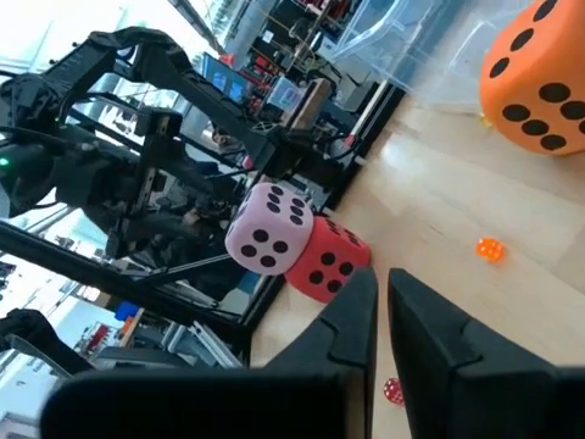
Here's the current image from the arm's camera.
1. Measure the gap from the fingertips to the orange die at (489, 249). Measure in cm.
21.1
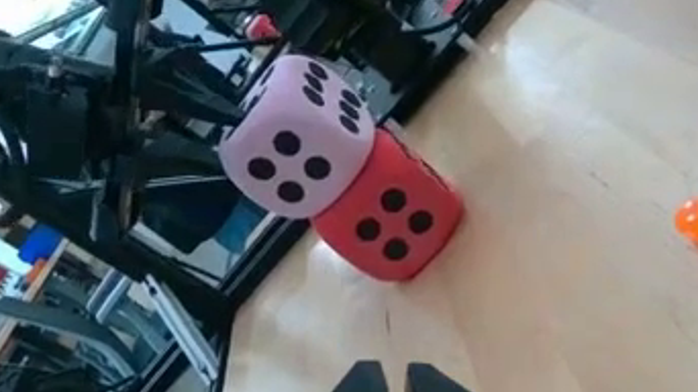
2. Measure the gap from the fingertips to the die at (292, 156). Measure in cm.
33.5
